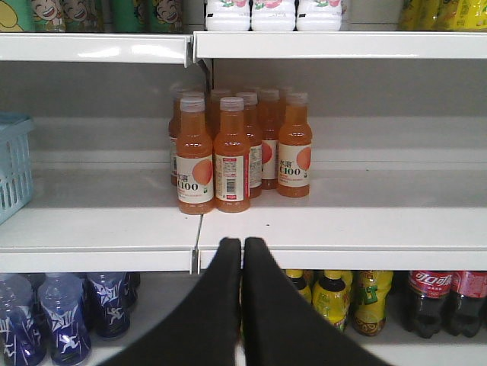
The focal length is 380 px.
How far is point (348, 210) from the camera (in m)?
0.679
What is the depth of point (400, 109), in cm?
83.7
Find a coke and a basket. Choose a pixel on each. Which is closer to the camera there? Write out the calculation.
Coke: at (428, 289), depth ≈ 74.4 cm
Basket: at (16, 174), depth ≈ 64.3 cm
Depths: 64.3 < 74.4
Closer to the camera: basket
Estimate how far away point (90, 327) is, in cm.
75.1
